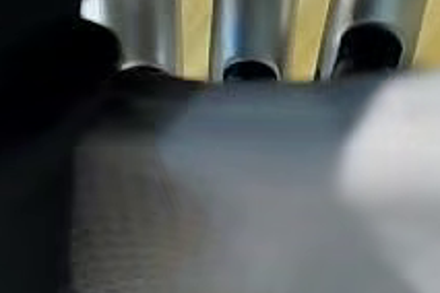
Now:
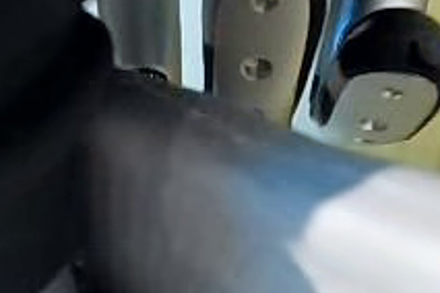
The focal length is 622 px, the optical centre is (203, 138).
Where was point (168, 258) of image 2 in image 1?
moved
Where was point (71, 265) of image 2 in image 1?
on the gripper
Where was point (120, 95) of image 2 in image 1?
on the gripper
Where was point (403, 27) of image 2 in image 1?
moved
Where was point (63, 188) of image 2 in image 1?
on the gripper
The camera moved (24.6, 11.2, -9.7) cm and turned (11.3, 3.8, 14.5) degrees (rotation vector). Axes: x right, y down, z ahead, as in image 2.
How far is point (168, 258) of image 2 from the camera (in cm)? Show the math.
Same point in image 1: it moved, so can't triangulate
Depth by eye ≈ 8.7 cm
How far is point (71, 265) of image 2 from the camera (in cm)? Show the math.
Same point in image 1: it moves with the camera, so can't triangulate
Depth by eye ≈ 7.3 cm
